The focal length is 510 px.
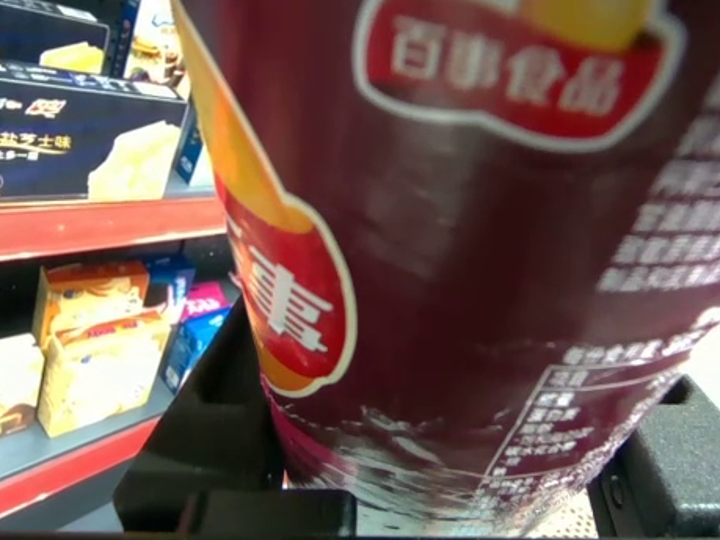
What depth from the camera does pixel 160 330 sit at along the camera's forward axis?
695mm

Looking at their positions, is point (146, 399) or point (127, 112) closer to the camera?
point (127, 112)

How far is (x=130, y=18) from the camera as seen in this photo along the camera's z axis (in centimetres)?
52.5

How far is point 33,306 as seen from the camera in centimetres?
72.2

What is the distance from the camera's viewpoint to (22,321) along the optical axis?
0.701 m

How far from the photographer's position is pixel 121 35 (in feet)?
1.755

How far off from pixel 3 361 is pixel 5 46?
1.116 feet

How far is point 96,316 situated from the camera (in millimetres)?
695

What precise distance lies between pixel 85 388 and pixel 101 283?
135 millimetres

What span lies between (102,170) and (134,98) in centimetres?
6.7

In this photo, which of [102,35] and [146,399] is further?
[146,399]

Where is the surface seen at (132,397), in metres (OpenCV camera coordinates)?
(-0.325, 0.183, 0.755)

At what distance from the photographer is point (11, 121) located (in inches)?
14.60

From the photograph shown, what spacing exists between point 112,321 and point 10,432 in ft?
0.651

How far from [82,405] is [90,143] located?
419mm

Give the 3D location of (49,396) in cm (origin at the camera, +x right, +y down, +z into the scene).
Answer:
(-38.2, 15.6, 65.4)

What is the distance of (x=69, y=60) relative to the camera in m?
0.505

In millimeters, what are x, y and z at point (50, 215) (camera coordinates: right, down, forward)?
(-249, -44, 427)

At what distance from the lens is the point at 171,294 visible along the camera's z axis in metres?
0.815

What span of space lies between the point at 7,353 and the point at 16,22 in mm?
362
